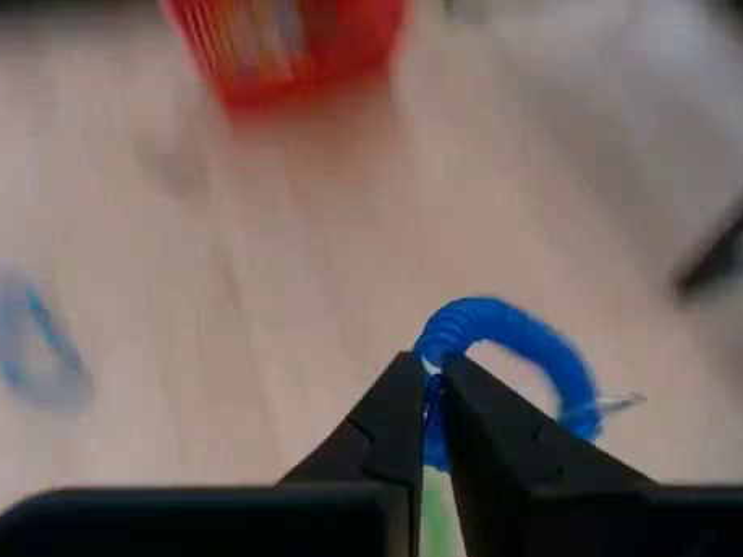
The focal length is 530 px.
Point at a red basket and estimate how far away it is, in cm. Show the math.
Location: (279, 47)
Edges: (193, 53), (390, 53)
Size in the image = 390 - 193 = 197 px
Real size: about 13.5 cm
Depth = focal length * real size / size in the image = 530 * 13.5 / 197 = 36.3 cm
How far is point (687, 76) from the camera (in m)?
0.434
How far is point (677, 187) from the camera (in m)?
0.368
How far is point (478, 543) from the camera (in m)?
0.078
